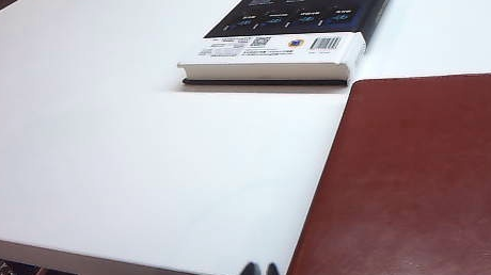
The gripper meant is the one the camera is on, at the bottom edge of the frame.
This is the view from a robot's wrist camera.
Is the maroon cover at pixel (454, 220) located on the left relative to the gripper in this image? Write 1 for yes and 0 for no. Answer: 0
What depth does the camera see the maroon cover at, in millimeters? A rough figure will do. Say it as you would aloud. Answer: two hundred forty-five millimetres
